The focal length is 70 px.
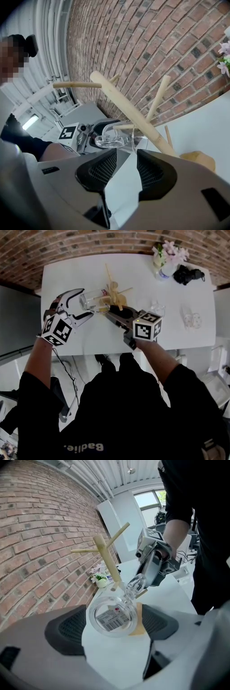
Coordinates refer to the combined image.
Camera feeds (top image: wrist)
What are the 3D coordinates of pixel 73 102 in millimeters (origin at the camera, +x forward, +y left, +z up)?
(2266, 1459, 429)

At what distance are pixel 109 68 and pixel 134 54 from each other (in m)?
0.256

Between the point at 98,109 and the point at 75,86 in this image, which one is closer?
the point at 75,86

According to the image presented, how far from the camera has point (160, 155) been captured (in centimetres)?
6.6

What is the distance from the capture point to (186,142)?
0.173m

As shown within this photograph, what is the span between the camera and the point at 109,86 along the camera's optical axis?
0.103 meters

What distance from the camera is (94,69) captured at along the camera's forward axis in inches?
25.39

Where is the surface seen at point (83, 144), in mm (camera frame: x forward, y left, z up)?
(190, 96, -87)

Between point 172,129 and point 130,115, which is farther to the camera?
point 172,129

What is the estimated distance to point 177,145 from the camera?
20.3cm

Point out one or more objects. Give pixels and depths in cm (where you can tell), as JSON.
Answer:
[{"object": "slanting trunk", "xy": [130, 116], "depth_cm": 10.0}, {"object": "cup", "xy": [117, 135]}]

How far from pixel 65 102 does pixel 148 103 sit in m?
2.387

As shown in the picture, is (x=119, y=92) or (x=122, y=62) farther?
(x=122, y=62)

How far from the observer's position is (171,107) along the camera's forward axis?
0.337 m

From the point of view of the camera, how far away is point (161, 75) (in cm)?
28.6

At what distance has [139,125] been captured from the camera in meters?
0.096

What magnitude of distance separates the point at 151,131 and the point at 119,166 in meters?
0.827

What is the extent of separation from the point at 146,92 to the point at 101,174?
0.472m
